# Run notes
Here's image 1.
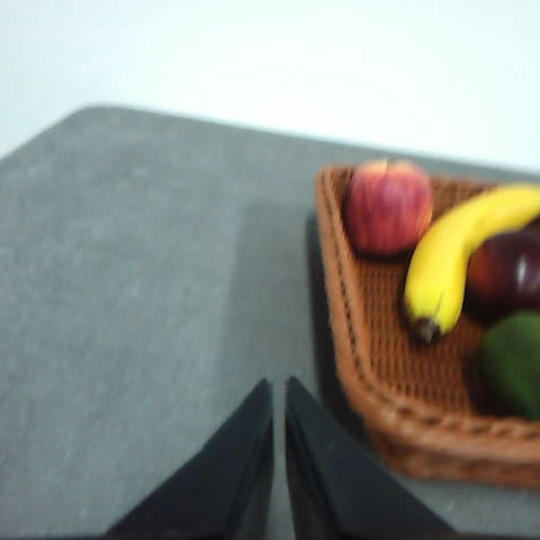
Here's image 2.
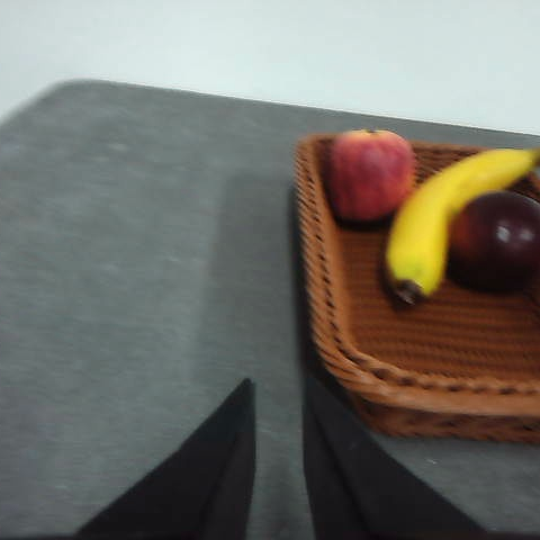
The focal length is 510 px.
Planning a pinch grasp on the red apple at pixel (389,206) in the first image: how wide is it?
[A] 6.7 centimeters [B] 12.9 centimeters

A

